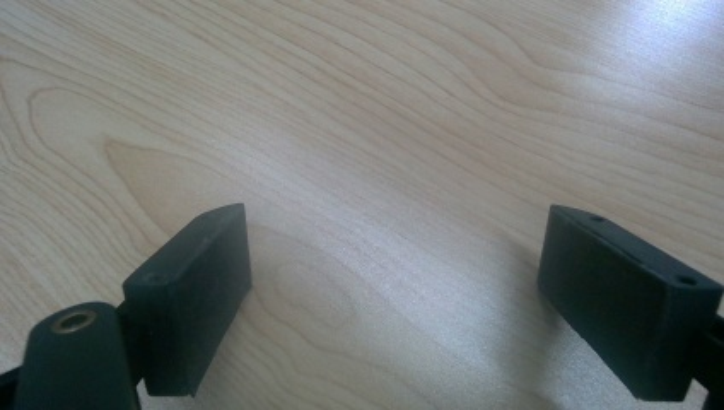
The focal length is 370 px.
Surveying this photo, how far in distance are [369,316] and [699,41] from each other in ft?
0.560

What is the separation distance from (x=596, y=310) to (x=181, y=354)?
7.7cm

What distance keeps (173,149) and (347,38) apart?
7.9 centimetres

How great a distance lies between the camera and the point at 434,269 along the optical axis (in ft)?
0.341

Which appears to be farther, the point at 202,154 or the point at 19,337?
the point at 202,154

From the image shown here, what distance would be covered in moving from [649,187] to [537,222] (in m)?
0.041

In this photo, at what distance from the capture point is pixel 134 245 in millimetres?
107

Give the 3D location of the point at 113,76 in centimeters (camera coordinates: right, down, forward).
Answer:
(-9.3, -4.8, 13.9)

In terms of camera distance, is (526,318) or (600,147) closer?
(526,318)

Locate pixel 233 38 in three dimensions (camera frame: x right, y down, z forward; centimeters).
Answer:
(-5.2, -6.7, 14.9)

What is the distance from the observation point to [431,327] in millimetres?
97

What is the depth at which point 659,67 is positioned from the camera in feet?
0.464

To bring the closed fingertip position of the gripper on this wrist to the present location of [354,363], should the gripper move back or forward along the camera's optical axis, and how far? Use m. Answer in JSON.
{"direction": "back", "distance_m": 0.020}

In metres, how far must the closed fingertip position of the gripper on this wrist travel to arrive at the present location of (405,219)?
0.005

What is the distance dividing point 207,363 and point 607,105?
0.149 metres

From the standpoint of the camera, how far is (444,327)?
0.317ft

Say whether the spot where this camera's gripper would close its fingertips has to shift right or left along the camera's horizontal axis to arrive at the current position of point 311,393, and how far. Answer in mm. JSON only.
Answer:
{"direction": "left", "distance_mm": 21}

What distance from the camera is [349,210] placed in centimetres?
11.3

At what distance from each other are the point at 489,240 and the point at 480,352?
0.032 meters

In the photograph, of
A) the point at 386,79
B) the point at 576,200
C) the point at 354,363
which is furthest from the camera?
the point at 386,79

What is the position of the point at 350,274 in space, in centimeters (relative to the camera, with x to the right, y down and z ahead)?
(-0.3, 1.9, 10.3)

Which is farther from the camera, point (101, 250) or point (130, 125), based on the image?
point (130, 125)

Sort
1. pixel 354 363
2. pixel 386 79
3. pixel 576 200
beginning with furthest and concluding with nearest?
pixel 386 79, pixel 576 200, pixel 354 363

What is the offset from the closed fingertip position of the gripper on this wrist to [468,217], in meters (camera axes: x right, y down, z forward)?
(0.023, -0.003, -0.001)

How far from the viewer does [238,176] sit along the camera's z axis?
11.8cm

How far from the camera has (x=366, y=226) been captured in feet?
0.361

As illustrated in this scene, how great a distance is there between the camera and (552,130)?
5.01 inches
